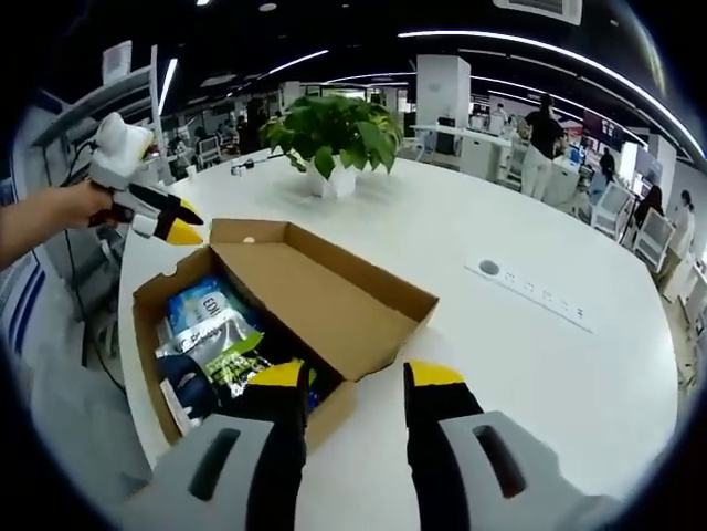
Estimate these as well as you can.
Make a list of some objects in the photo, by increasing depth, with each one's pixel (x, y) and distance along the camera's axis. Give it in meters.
- silver snack bag: [224, 345], 0.206 m
- brown cardboard box: [355, 314], 0.254 m
- blue packet: [203, 300], 0.285 m
- green potted plant: [329, 138], 0.490 m
- white office chair: [510, 177], 2.214 m
- white office chair: [208, 149], 3.725 m

